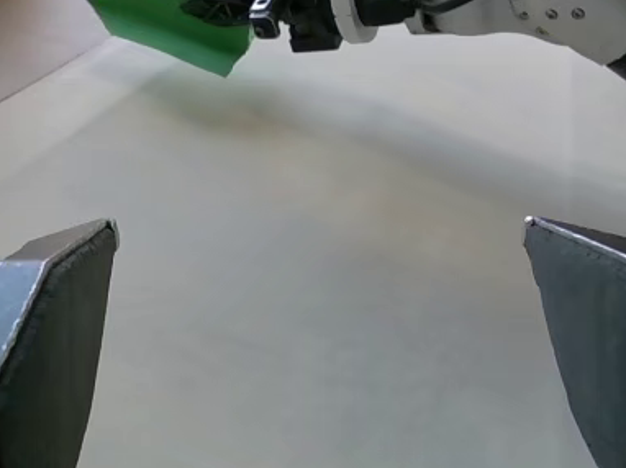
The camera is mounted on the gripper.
The camera's distance to point <41, 318> comes out to 2.7 inches.
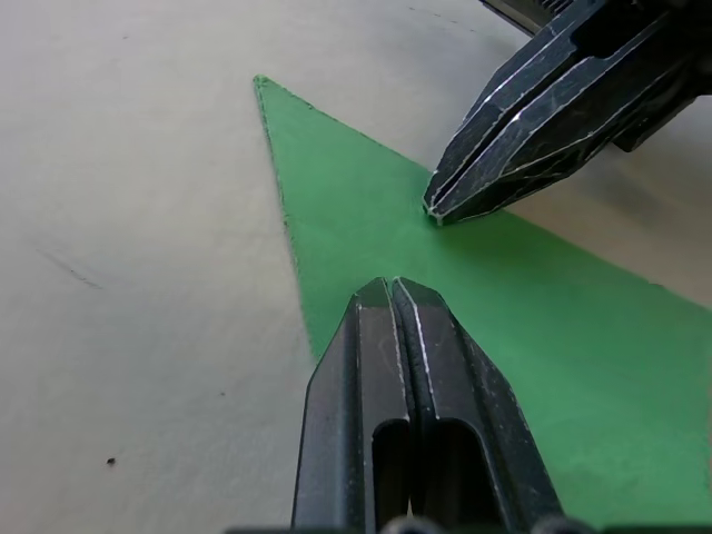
The camera's distance to the green sheet at <512, 323> comes out to 4.2 inches.
